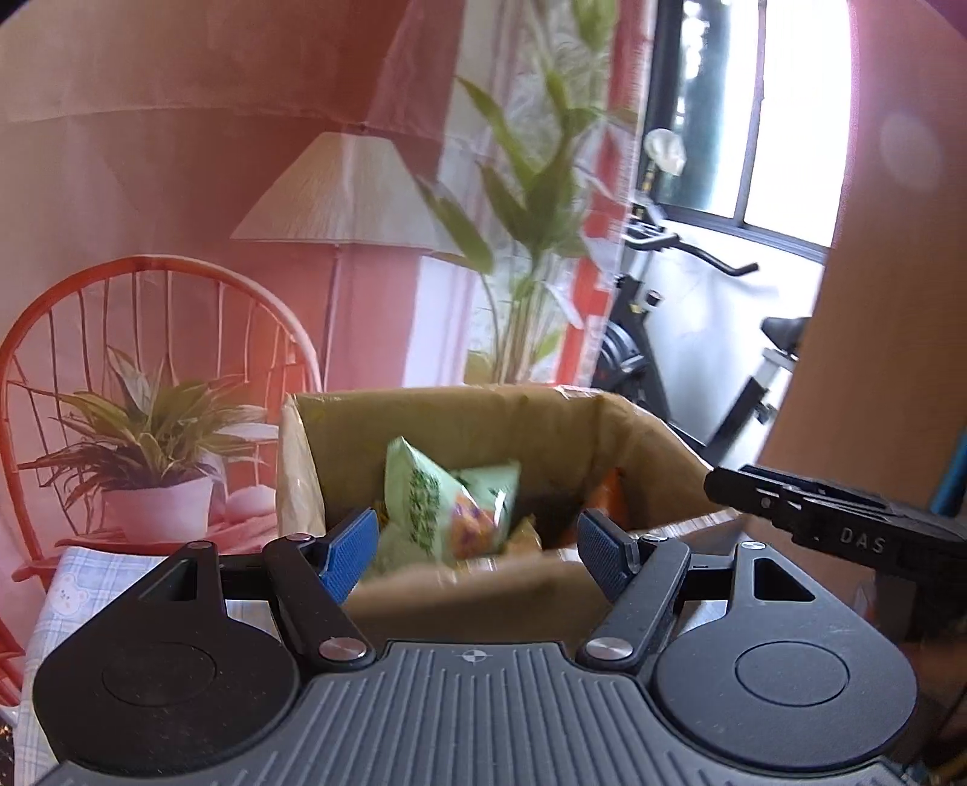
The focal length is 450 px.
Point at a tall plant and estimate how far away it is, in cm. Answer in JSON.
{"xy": [538, 198], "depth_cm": 56.7}
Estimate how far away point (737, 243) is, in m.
1.228
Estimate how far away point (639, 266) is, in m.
1.345
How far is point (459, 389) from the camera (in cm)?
37.3
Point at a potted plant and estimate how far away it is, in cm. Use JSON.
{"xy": [152, 451], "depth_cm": 38.9}
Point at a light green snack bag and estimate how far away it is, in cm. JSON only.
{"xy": [428, 503], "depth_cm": 28.4}
